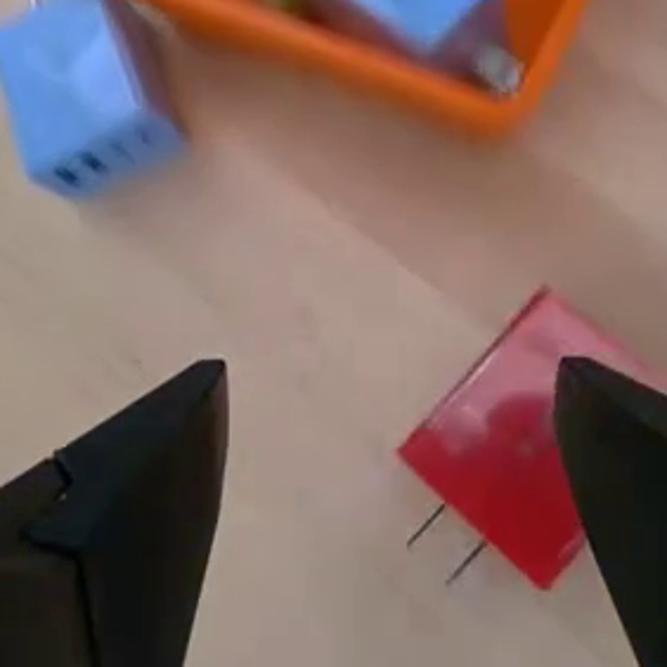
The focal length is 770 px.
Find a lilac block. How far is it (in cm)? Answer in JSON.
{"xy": [86, 79], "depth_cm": 23.5}
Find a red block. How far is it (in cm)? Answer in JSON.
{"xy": [526, 443], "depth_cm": 17.9}
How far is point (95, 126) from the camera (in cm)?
23.0
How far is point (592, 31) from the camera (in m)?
0.225
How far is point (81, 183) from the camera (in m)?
0.249
